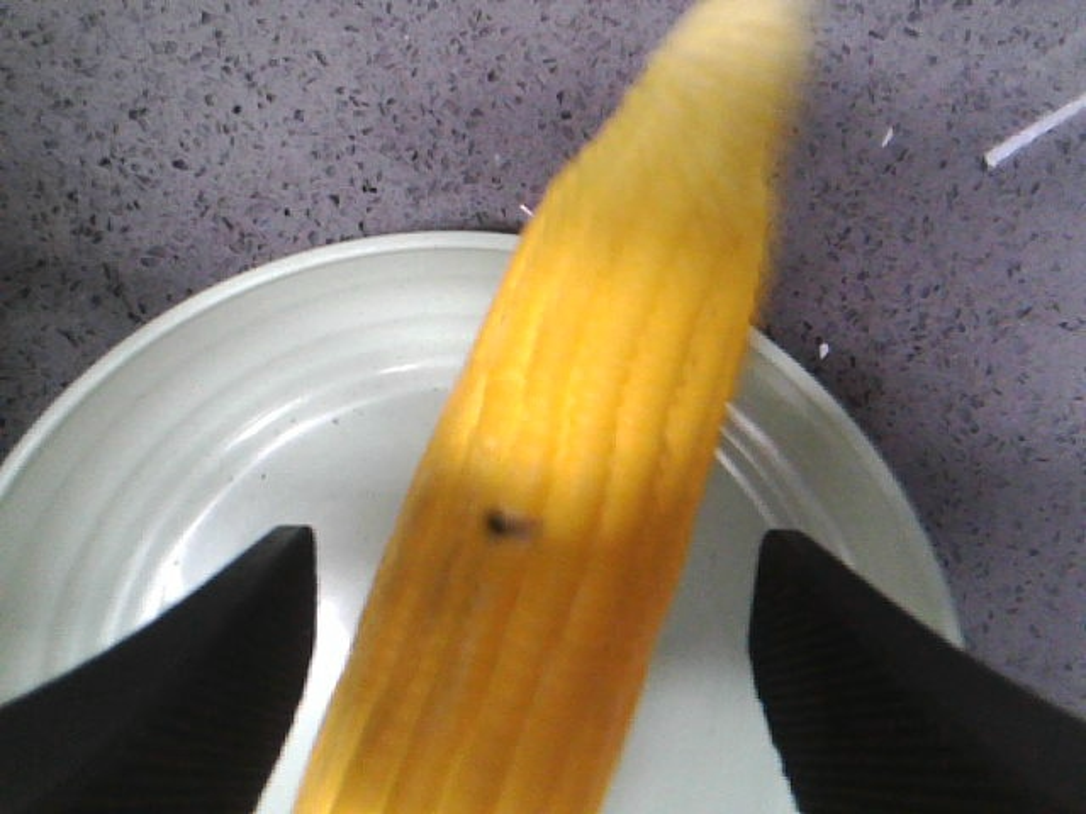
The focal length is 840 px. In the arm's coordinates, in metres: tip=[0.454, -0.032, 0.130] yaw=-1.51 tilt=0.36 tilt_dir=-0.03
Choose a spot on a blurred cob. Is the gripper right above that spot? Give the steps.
Blurred cob: at (594, 475)
Going straight down, the gripper lands at: (539, 565)
Gap right in the picture: about 0.009 m
Gap up in the picture: about 0.014 m
Picture right, in the arm's axes = (cos(yaw), sin(yaw)) = (cos(-1.51), sin(-1.51)) = (0.061, -0.998)
Picture up, in the arm's axes = (-sin(yaw), cos(yaw)) = (0.998, 0.061)
Move = gap right * picture right + gap up * picture up = 0.009 * (0.061, -0.998) + 0.014 * (0.998, 0.061) = (0.015, -0.008) m
Goal = tip + move = (0.454, -0.032) + (0.015, -0.008) = (0.469, -0.040) m
Length of the move = sqrt(0.015^2 + (-0.008)^2) = 0.017 m
Lined up (within 0.02 m)? 0.017 < 0.02, so yes
